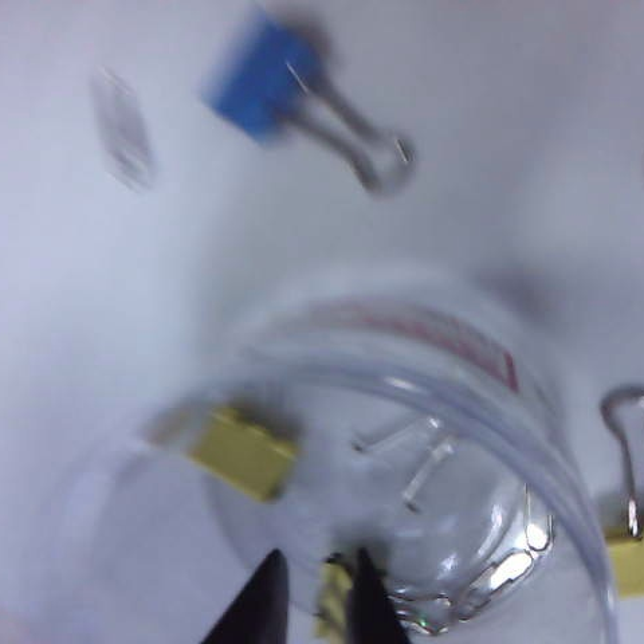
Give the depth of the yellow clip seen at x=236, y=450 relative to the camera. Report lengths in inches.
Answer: I'd say 6.3 inches.
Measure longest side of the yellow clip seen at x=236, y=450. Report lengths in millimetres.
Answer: 25 millimetres, roughly.
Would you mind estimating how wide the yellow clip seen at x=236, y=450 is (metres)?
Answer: 0.017 metres wide.
